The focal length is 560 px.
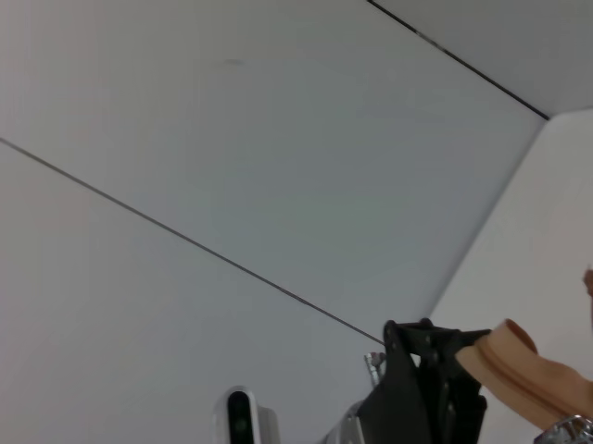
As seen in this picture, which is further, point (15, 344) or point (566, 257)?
point (15, 344)

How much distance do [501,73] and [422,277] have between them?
0.30m

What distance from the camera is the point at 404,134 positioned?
2.615 feet

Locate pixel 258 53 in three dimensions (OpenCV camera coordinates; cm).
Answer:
(-5.9, -22.9, 75.7)

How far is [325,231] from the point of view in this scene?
2.591ft

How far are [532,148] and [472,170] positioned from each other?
0.284ft

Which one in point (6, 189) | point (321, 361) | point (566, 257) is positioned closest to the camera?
point (566, 257)

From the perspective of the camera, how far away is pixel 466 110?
0.81 metres

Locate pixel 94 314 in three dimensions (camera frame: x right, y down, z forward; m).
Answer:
(-0.276, 0.121, 0.747)

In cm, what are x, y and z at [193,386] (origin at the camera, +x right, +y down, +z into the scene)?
(-15.0, 22.4, 77.4)

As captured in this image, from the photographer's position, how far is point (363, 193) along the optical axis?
2.607ft

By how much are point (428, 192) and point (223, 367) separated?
380mm

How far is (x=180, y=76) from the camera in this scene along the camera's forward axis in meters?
0.74

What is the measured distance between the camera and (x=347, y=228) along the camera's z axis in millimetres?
794

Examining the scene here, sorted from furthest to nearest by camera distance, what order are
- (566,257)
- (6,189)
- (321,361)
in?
(321,361) > (6,189) > (566,257)

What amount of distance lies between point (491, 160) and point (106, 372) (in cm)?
61.2

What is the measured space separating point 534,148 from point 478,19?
8.27 inches

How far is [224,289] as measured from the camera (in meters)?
0.77

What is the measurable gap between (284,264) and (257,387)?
0.579 feet

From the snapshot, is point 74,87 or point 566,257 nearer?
point 566,257

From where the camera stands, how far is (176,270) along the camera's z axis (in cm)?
76.0

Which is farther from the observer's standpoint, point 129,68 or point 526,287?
point 129,68

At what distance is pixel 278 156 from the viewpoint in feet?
2.53
